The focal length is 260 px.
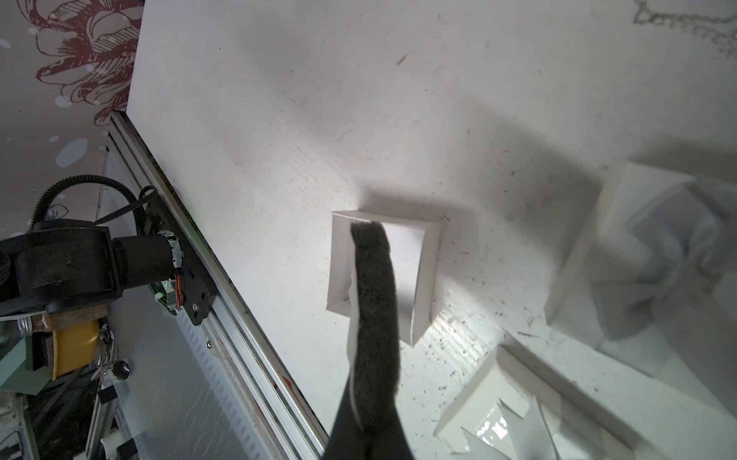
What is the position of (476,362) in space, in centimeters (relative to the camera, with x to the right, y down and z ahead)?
(7.4, 8.5, 17.5)

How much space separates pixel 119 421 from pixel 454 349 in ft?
2.65

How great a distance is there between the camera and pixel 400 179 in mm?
192

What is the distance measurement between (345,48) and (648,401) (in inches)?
11.06

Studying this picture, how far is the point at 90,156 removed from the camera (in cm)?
49.7

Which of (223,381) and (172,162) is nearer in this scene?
(223,381)

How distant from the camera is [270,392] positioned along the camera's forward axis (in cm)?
29.4

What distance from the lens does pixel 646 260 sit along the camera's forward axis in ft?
0.33

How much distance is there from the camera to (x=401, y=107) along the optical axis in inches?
7.37

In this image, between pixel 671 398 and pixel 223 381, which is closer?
pixel 671 398

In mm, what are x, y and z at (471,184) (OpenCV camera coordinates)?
(68, -25, 167)

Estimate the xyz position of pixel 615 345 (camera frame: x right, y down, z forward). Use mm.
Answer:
(102, 46, 106)

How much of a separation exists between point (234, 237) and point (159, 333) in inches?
11.01

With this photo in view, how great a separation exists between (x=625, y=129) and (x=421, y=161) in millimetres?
105

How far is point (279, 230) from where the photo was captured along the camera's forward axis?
266 millimetres

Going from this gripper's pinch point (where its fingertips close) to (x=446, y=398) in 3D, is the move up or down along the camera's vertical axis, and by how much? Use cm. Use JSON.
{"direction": "down", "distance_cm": 6.5}

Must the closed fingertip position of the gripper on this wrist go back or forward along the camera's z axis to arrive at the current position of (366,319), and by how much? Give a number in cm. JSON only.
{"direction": "back", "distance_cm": 2.0}

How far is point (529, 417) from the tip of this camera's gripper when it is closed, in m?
0.11

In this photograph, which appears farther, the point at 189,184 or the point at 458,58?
the point at 189,184

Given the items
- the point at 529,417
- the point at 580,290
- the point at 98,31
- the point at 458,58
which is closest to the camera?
the point at 580,290

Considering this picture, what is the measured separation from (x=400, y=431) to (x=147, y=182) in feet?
1.72

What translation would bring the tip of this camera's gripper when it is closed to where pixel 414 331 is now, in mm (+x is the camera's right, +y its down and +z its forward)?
(31, 13, 73)

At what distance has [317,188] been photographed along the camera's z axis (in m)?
0.23

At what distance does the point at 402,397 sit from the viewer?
20.6cm

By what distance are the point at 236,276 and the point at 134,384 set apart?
0.44 m

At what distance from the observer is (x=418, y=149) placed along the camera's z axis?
183 millimetres

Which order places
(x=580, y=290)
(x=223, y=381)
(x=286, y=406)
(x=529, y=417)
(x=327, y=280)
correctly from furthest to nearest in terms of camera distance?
(x=223, y=381), (x=286, y=406), (x=327, y=280), (x=529, y=417), (x=580, y=290)
